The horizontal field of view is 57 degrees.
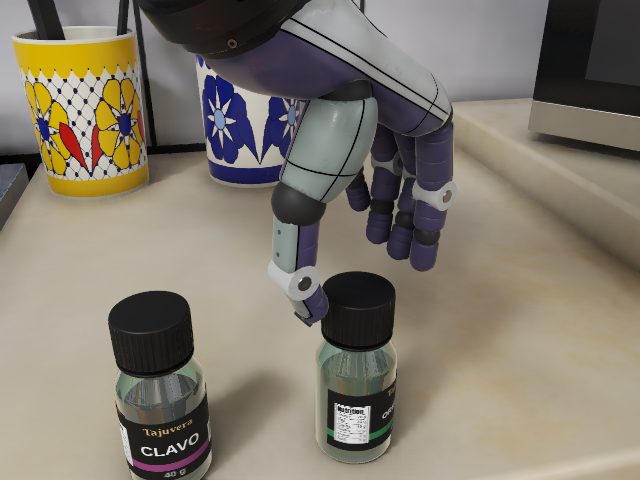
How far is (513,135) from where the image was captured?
0.71 metres

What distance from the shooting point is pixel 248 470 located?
0.32 m

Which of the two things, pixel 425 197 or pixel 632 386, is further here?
pixel 632 386

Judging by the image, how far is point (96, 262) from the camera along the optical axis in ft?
1.73

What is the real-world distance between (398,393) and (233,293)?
0.17 m

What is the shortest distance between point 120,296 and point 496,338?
0.968 feet

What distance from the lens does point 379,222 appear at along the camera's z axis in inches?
12.74

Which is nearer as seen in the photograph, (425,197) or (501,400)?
(425,197)

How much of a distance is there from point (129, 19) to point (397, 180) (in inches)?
21.77

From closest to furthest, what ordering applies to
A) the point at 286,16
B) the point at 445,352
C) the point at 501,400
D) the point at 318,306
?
the point at 286,16 < the point at 318,306 < the point at 501,400 < the point at 445,352

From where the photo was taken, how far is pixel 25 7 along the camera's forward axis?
699 mm

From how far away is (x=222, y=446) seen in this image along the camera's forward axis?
0.33m

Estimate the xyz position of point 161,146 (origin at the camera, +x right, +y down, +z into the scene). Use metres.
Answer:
(-0.219, -0.129, 0.810)

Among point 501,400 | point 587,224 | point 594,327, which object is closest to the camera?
point 501,400

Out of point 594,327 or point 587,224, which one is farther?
point 587,224

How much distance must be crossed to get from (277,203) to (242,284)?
10.67 inches

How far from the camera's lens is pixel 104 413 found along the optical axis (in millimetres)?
356

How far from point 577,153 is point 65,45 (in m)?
0.55

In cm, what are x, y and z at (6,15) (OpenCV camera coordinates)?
(-37.3, -26.7, 69.8)

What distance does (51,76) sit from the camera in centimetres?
58.8

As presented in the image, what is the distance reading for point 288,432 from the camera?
0.34 m

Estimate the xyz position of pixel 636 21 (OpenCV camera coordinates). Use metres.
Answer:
(0.310, -0.214, 0.575)

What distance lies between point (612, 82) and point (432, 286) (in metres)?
0.31
